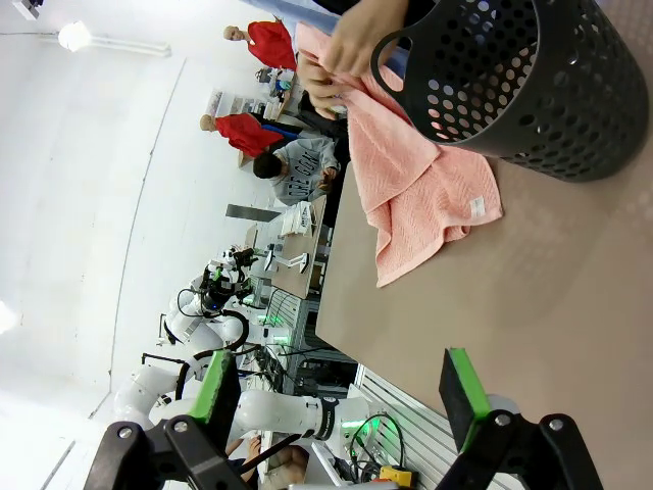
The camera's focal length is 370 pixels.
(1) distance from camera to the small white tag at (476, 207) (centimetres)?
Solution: 56 centimetres
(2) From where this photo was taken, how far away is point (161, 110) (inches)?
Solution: 165 inches
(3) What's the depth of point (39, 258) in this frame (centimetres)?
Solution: 367 centimetres
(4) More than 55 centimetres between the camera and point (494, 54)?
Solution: No
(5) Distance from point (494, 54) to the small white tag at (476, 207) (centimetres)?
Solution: 25 centimetres
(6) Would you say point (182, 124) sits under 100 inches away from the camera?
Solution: No
